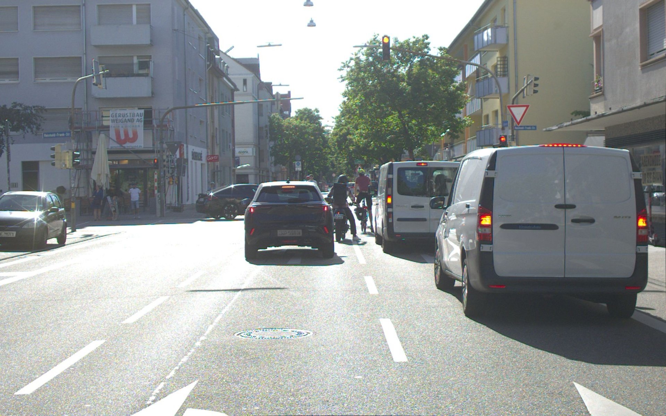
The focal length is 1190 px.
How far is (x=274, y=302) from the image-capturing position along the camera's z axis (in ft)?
48.5

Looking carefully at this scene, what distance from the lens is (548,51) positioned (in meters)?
65.2

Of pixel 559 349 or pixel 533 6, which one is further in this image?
pixel 533 6

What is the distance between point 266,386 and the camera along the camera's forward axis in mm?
8682

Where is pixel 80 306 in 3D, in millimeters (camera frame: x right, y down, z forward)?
(-3152, 1281, 14965)

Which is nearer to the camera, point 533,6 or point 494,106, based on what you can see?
point 533,6

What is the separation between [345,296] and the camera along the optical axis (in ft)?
50.6

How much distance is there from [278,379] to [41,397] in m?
1.78

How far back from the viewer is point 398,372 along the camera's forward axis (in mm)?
9494

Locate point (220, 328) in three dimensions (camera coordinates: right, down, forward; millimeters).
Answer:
(-1132, 1275, 12181)

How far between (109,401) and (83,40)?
5939cm

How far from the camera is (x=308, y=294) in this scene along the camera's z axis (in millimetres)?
15764

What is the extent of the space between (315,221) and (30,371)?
13.7 meters

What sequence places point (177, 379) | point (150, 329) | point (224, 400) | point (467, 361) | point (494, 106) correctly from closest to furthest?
point (224, 400), point (177, 379), point (467, 361), point (150, 329), point (494, 106)

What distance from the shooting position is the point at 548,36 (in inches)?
2565

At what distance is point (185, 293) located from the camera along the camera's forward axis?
16.2m

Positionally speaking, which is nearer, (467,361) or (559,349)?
(467,361)

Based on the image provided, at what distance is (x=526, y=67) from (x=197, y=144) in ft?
64.5

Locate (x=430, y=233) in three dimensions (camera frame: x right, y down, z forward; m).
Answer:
(2.07, 0.61, 24.61)

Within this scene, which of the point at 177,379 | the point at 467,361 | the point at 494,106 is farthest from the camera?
the point at 494,106

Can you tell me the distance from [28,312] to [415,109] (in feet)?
189

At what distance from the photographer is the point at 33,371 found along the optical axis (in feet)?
31.8

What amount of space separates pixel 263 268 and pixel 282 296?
522cm
